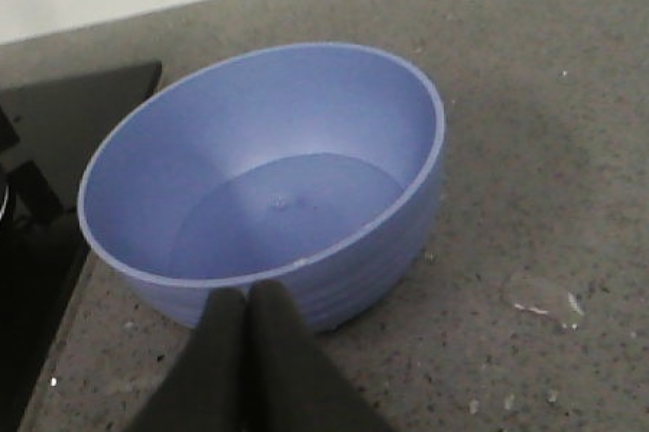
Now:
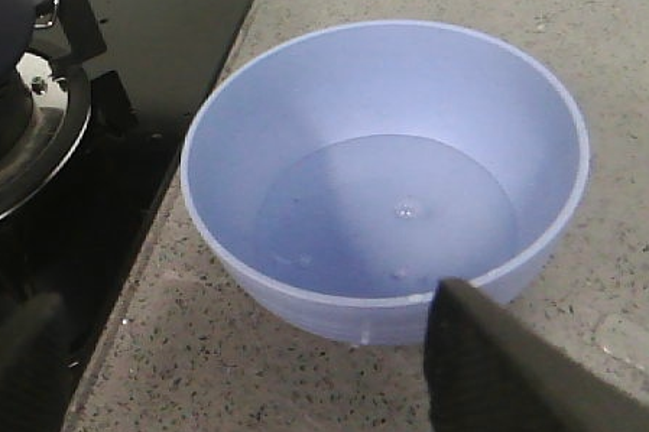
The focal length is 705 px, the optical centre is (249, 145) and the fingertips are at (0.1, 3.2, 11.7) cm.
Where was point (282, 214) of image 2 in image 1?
[197, 246]
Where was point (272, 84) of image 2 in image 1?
[165, 125]
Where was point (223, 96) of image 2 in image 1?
[116, 140]
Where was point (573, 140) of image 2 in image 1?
[429, 106]
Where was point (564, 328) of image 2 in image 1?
[474, 294]
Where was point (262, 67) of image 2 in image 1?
[152, 109]
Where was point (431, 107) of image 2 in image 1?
[317, 122]
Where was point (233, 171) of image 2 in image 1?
[139, 211]
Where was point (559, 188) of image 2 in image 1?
[425, 148]
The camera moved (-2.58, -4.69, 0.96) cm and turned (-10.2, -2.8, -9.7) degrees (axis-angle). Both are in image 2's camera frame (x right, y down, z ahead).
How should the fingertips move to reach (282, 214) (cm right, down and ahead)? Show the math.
Match in image 1: (197, 246)
Lens distortion: small
Corrected for the turn = (197, 246) rotated by (10.2, 2.8, 9.7) degrees = (226, 113)
Disparity in y = 113 - 214 = -101 px
Pixels from centre = 113 - 145 = -32 px
Depth = (focal length × move down - pixels from centre × move ahead) / disparity = (705 × (-4.69) - (-32) × 0.96) / (-101) = (-3306.45 - (-30.72)) / (-101) = -3275.73 / (-101) = 32.4 cm
Right of the camera = (x - centre x) × depth / focal length = (282 - 249) × 32.4 / 705 = 1.5 cm
Down from the camera = (y - centre y) × depth / focal length = (214 - 145) × 32.4 / 705 = 3.2 cm
From the fingertips = (right, down, depth) - fingertips = (1.5, 3.2, 32.4) - (0.1, 3.2, 11.7) = (1.4, 0.0, 20.7) cm
Would closing now pinch that exact spot? no
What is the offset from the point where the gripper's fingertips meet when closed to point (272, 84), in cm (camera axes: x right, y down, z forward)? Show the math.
Match in image 1: (165, 125)
Lens distortion: small
Corrected for the turn = (165, 125) rotated by (10.2, 2.8, 9.7) degrees = (214, -13)
Disparity in y = -13 - 84 = -97 px
Pixels from centre = -13 - 145 = -158 px
Depth = (focal length × move down - pixels from centre × move ahead) / disparity = (705 × (-4.69) - (-158) × 0.96) / (-97) = (-3306.45 - (-151.68)) / (-97) = -3154.77 / (-97) = 32.5 cm
Right of the camera = (x - centre x) × depth / focal length = (272 - 249) × 32.5 / 705 = 1.1 cm
Down from the camera = (y - centre y) × depth / focal length = (84 - 145) × 32.5 / 705 = -2.8 cm
From the fingertips = (right, down, depth) - fingertips = (1.1, -2.8, 32.5) - (0.1, 3.2, 11.7) = (1.0, -6.0, 20.8) cm
Would closing now pinch that exact spot? no
